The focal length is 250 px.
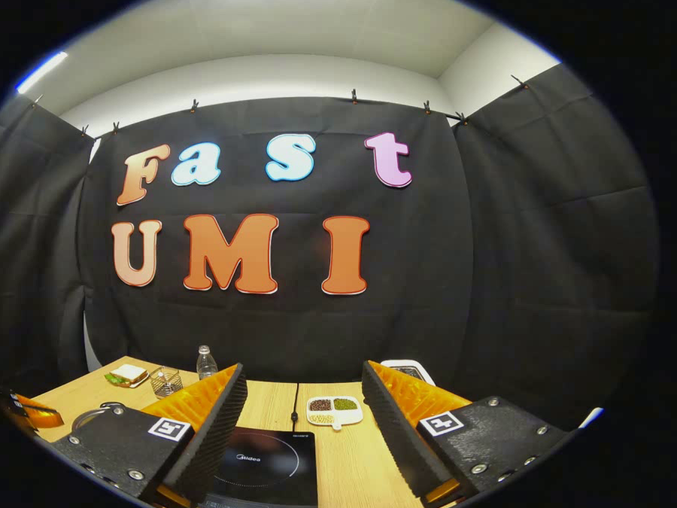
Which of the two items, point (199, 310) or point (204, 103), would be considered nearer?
point (199, 310)

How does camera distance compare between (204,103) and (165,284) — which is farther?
(204,103)

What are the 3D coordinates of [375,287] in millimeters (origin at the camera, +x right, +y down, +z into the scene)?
(133, 133, 833)

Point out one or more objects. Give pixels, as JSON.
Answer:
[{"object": "pot", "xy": [91, 415]}, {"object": "cooktop", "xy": [264, 466]}]

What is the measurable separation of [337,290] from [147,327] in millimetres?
779

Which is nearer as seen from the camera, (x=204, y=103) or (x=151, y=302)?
(x=151, y=302)

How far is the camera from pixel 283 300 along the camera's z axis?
0.784m

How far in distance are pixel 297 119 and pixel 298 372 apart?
1119mm

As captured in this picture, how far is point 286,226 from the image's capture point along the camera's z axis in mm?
799

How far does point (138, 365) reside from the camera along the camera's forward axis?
1.878 ft

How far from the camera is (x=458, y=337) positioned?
871mm

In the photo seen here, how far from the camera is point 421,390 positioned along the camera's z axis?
10.0 centimetres

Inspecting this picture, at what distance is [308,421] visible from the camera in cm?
47.4

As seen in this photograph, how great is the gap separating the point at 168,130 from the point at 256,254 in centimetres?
80.1

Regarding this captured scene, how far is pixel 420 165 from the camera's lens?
88.9cm

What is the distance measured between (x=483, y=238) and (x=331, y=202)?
63.8 cm

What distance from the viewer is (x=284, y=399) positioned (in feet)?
1.930

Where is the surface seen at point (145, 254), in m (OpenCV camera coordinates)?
(-0.723, -0.007, 0.697)
